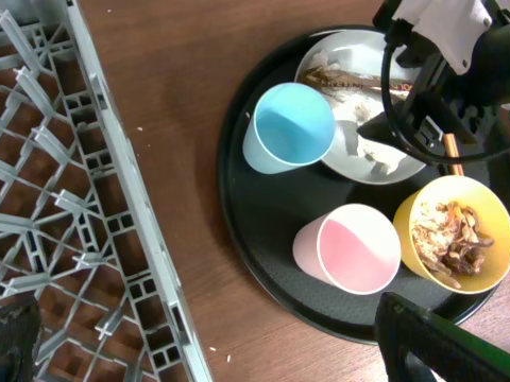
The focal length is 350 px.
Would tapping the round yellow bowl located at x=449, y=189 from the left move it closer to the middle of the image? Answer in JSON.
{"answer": "no"}
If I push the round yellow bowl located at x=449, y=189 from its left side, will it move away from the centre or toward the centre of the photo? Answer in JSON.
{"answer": "away from the centre"}
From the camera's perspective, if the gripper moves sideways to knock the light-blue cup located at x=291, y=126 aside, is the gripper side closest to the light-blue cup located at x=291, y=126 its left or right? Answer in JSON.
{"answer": "right"}
